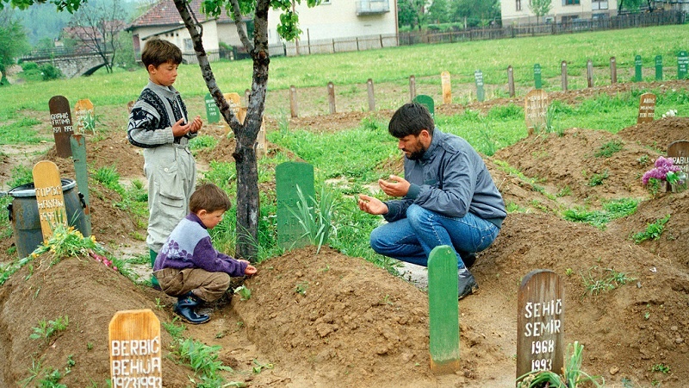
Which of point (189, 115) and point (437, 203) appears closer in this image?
point (437, 203)

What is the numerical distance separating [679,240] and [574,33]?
49708 millimetres

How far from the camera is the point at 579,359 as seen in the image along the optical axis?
11.9 ft

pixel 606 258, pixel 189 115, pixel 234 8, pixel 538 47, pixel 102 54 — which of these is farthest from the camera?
pixel 102 54

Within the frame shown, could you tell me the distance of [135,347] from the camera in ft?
10.4

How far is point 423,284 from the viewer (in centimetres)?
623

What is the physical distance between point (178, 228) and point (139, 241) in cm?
286

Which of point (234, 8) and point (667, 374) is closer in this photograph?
point (667, 374)

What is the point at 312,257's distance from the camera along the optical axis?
5.59 meters

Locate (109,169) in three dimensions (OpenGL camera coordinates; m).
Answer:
(-3.25, 0.34, -10.13)

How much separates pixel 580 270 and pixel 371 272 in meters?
1.55

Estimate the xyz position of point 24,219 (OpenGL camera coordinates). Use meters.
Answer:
(-2.89, -0.23, -6.61)

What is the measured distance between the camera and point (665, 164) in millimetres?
7340

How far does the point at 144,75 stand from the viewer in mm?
41531

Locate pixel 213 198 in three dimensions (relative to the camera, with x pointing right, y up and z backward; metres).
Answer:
(-0.96, -0.03, -5.33)

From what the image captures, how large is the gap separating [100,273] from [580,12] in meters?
67.7

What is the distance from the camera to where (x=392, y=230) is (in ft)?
19.1

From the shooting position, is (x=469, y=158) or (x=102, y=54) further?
(x=102, y=54)

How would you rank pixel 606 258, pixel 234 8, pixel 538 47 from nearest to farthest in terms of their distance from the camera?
pixel 606 258 < pixel 234 8 < pixel 538 47

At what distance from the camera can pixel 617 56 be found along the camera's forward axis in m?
31.0

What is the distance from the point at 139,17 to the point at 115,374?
215ft

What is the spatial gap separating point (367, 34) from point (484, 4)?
22387 millimetres

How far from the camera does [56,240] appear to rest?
5.52m
